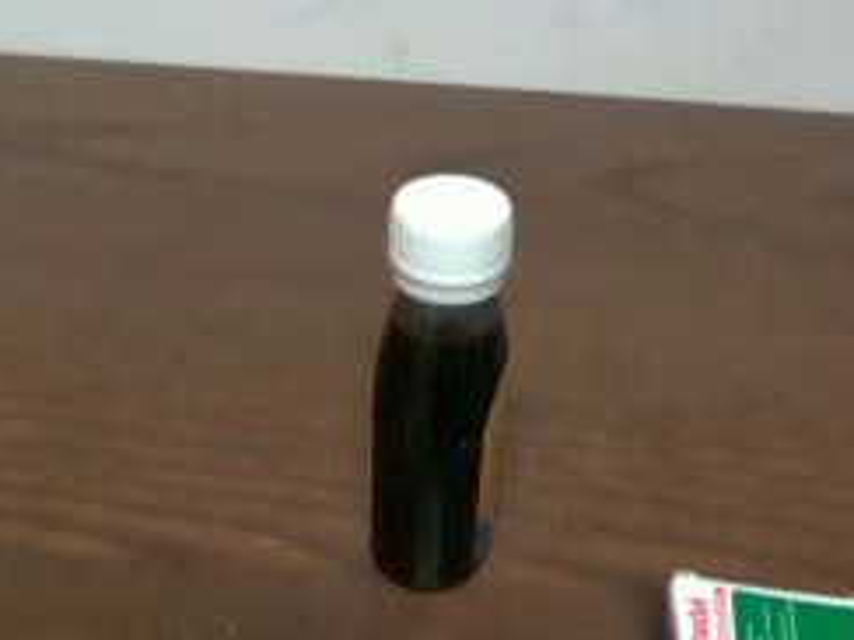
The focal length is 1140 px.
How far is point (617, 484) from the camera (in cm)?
36.2
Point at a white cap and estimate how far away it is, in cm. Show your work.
Pixel: (449, 208)
Edges: (451, 176), (451, 302)
Apparent size = 302 − 176 = 126 px
Real size ≈ 3.1 cm
Depth = focal length × real size ÷ apparent size = 1140 × 3.1 ÷ 126 = 28.0 cm
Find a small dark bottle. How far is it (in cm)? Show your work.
Pixel: (442, 354)
Edges: (375, 378), (501, 387)
Apparent size = √((501 − 375)² + (387 − 378)²) = 126 px
Real size ≈ 3.2 cm
Depth = focal length × real size ÷ apparent size = 1140 × 3.2 ÷ 126 = 29.0 cm
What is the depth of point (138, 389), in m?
0.387
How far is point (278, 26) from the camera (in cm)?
61.1
